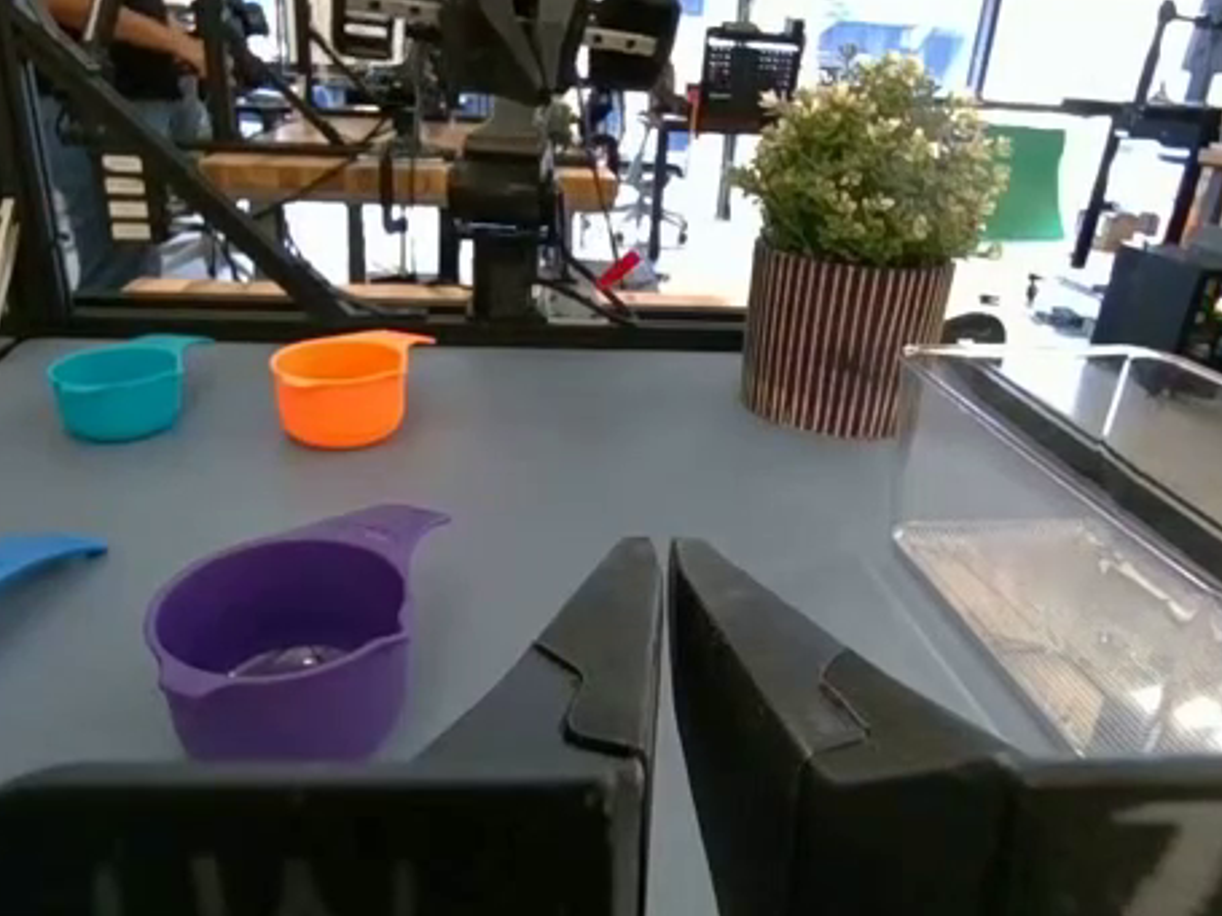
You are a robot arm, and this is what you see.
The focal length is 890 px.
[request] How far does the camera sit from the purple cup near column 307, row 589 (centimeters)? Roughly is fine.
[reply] approximately 32 centimeters
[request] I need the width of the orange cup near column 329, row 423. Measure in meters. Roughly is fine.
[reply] approximately 0.07 meters
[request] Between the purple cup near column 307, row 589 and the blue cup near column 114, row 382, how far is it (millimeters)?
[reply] approximately 295 millimeters
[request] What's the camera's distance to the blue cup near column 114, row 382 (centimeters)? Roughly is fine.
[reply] approximately 53 centimeters
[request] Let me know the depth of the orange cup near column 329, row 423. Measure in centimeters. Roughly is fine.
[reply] approximately 50 centimeters
